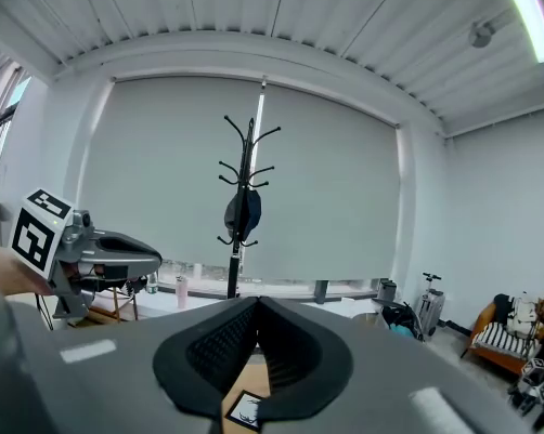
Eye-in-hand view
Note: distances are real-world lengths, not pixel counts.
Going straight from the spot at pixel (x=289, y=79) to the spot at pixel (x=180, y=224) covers 6 ft.
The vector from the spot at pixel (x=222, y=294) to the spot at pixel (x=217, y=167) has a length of 4 ft.
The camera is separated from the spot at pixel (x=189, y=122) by 4 ft.
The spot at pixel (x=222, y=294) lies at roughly 4 ft from the camera.
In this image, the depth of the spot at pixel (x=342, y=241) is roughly 5 ft.
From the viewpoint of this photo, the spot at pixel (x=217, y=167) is 4 ft away.
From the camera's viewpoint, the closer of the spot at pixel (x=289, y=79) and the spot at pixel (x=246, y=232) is the spot at pixel (x=246, y=232).
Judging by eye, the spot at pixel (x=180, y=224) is 4 ft from the camera.
